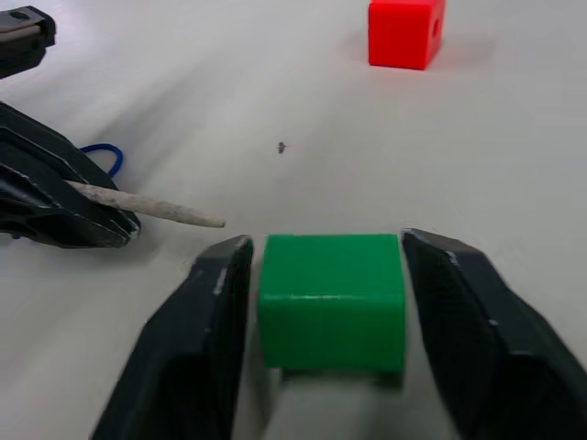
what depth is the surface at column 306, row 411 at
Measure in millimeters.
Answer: About 81 millimeters.
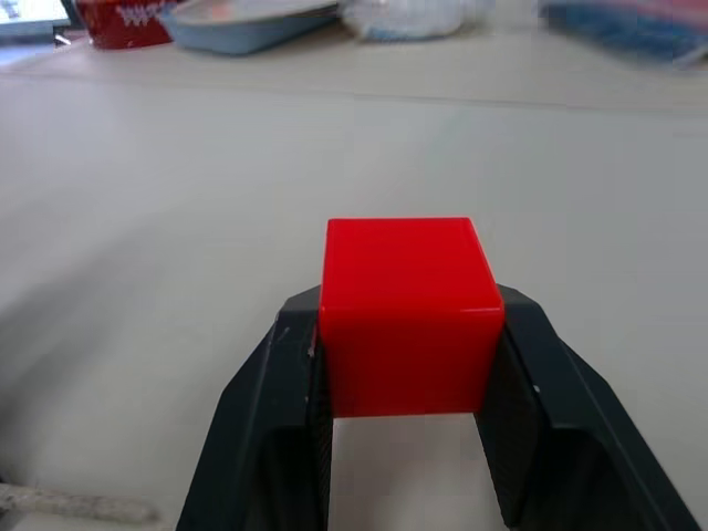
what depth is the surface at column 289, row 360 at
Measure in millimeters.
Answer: About 62 millimeters.
